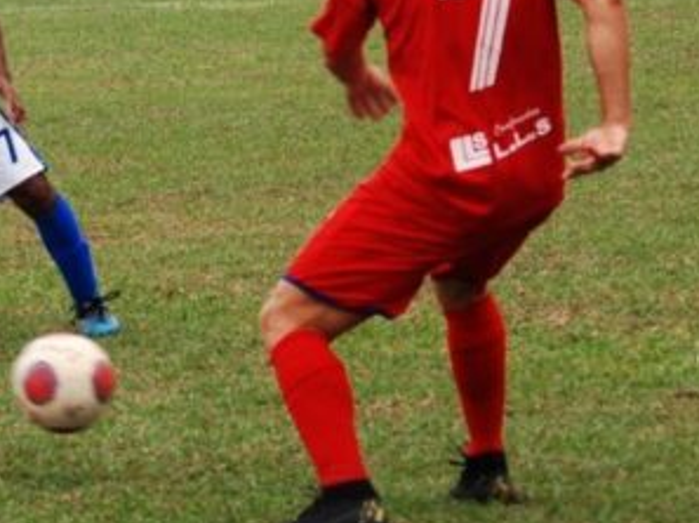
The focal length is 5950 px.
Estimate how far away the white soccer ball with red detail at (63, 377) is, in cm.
1449.2
